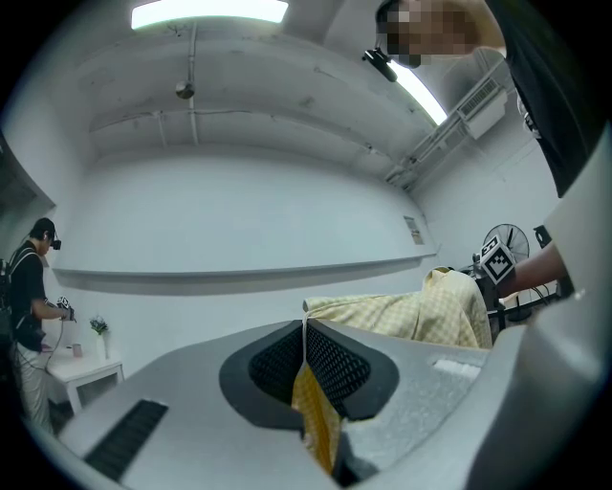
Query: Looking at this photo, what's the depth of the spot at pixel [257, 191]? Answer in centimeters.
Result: Approximately 132.7 cm
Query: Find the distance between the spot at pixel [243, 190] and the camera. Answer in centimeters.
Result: Approximately 127.1 cm
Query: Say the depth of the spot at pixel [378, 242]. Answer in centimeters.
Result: Approximately 167.0 cm
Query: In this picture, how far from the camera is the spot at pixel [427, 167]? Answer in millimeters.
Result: Approximately 2224 mm
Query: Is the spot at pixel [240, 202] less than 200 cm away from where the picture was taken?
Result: Yes
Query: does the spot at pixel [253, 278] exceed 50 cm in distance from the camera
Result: Yes
